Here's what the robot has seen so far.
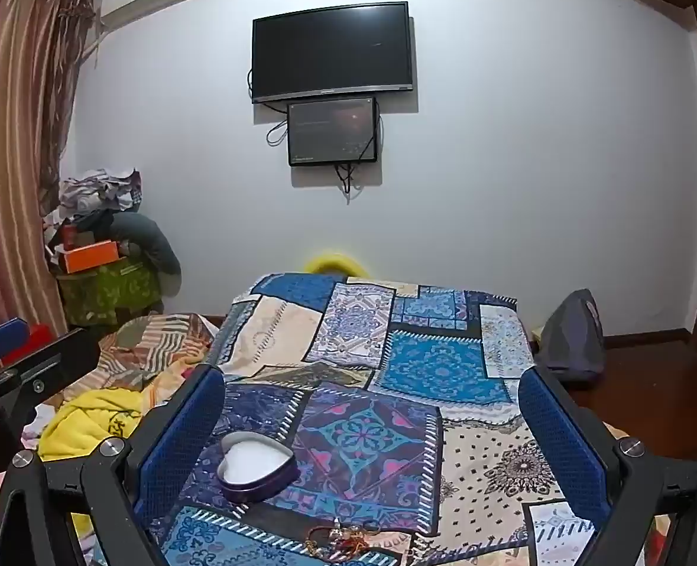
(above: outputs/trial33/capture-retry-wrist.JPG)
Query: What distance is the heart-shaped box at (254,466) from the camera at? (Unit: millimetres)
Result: It's about 394 mm away.
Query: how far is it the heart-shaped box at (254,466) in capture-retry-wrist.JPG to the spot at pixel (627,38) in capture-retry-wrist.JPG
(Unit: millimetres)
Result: roughly 2231 mm
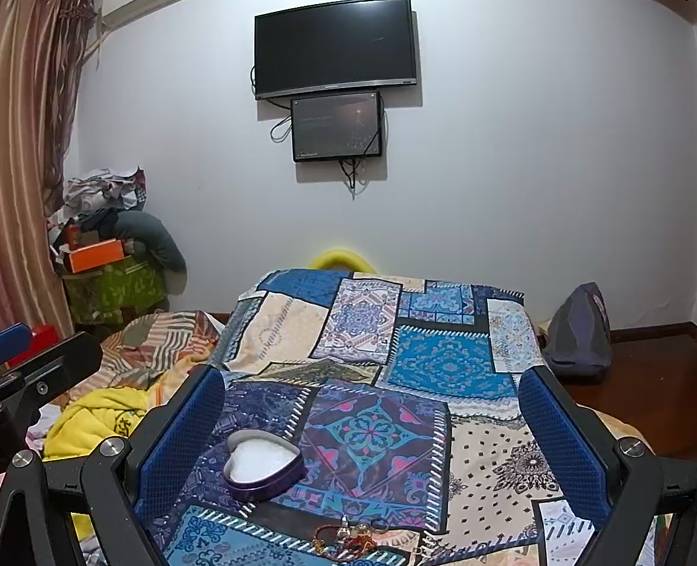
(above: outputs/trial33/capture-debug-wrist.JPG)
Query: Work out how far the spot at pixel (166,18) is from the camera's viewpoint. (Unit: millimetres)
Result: Around 1461 mm.
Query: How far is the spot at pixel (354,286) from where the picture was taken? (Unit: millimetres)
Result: It's about 1007 mm away.
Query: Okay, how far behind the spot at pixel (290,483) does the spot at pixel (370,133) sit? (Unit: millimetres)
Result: I'd say 1059 mm.
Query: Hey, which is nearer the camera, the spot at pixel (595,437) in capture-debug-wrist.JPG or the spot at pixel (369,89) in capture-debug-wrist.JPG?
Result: Should be the spot at pixel (595,437) in capture-debug-wrist.JPG.
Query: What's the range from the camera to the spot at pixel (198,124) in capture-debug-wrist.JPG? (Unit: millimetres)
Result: Roughly 1624 mm.
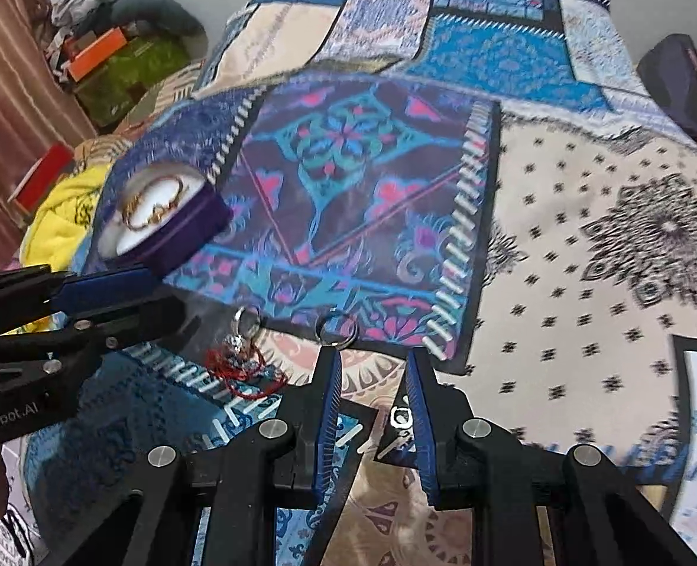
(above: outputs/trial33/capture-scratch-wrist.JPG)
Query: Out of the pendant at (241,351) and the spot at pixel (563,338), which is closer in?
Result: The spot at pixel (563,338), I think.
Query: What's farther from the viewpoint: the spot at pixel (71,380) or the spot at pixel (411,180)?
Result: The spot at pixel (411,180) sits farther back.
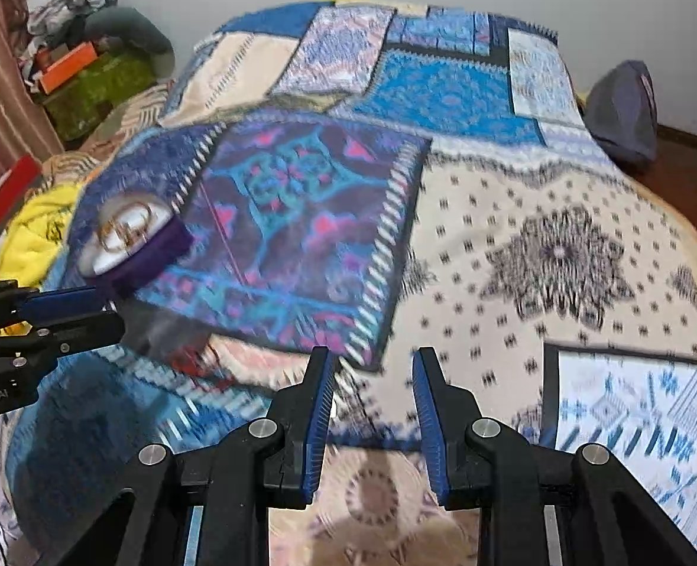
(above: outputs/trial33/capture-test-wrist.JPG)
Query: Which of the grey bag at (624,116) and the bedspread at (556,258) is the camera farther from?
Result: Probably the grey bag.
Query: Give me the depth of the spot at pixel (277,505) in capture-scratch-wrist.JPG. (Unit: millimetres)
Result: The spot at pixel (277,505) in capture-scratch-wrist.JPG sits about 69 mm away.
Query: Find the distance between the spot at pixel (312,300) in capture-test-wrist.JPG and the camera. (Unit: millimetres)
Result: Its depth is about 246 mm.
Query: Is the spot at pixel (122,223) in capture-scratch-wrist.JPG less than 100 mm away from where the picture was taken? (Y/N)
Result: N
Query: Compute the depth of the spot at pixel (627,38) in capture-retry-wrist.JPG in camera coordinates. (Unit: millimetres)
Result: 1122 mm or so.
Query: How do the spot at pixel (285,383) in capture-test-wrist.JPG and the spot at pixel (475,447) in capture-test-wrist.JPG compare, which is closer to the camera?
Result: The spot at pixel (475,447) in capture-test-wrist.JPG, by the look of it.
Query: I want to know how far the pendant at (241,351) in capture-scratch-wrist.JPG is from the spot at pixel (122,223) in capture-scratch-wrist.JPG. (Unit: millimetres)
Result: The distance is about 155 mm.
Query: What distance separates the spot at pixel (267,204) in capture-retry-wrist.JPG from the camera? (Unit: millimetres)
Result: Approximately 1692 mm.
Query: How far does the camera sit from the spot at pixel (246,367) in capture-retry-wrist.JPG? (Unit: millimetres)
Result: I'd say 746 mm.
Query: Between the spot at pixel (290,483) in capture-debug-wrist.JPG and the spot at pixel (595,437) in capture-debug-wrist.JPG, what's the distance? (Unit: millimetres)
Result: Close to 393 mm.
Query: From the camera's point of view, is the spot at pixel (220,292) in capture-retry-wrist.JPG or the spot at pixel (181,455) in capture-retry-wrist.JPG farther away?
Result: That's the spot at pixel (220,292) in capture-retry-wrist.JPG.
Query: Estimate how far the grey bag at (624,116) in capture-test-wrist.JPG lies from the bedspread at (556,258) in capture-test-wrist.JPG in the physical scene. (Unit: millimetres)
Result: About 1285 mm apart.
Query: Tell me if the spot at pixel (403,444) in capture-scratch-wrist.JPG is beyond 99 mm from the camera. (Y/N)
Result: Y
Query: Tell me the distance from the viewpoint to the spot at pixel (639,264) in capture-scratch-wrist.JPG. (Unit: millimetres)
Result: Around 127 mm.
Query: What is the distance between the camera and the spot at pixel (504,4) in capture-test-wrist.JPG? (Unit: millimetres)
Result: The spot at pixel (504,4) in capture-test-wrist.JPG sits about 972 mm away.
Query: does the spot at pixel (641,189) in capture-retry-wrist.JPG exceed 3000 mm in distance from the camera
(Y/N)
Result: N
